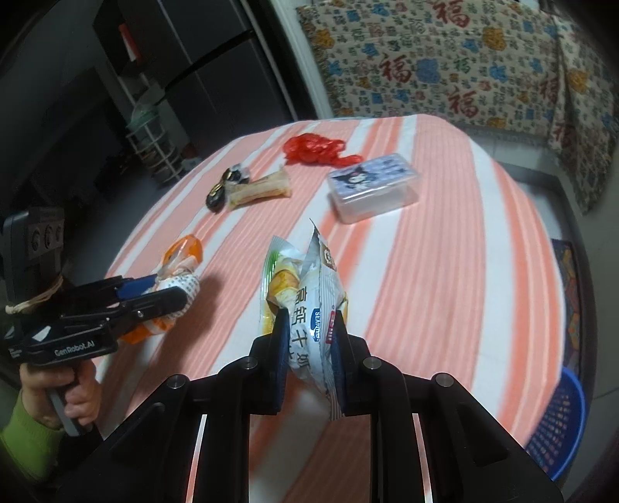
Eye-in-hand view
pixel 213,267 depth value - 24.2 cm
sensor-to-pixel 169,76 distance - 92.5 cm
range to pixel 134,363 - 19.2 cm
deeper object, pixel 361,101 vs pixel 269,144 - pixel 361,101
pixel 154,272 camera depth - 28.0 cm
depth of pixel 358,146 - 30.8 cm
